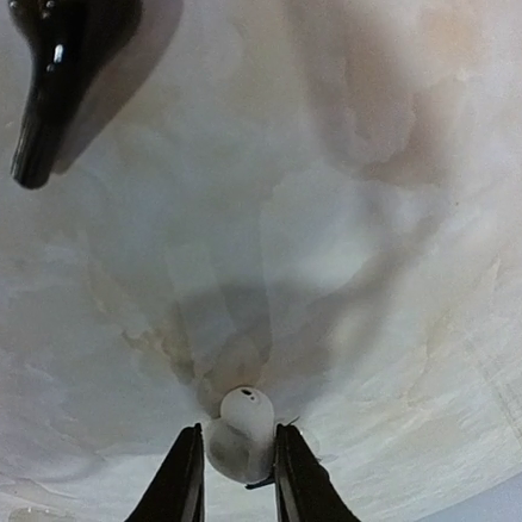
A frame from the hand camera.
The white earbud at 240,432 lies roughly 0.008 m from the fingertips.
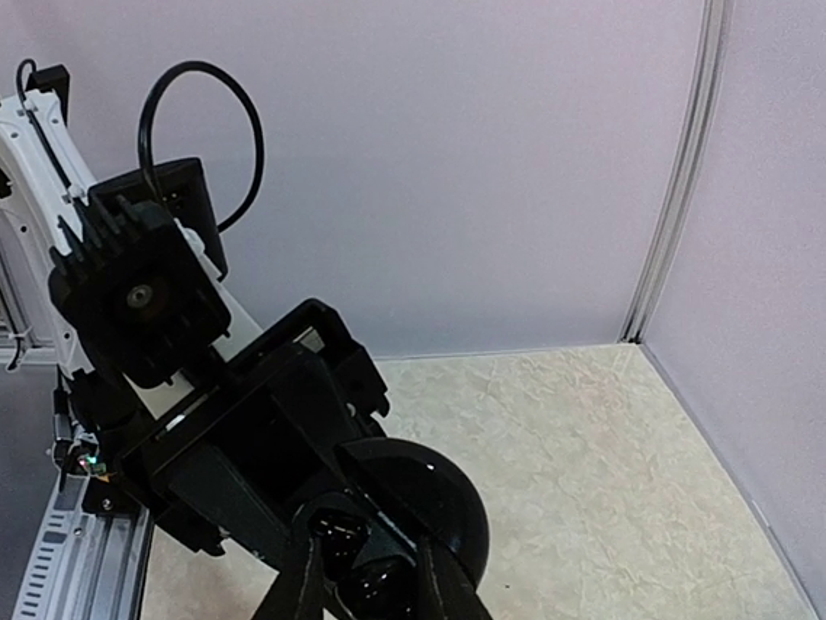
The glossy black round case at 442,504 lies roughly 0.019 m from the fingertips.
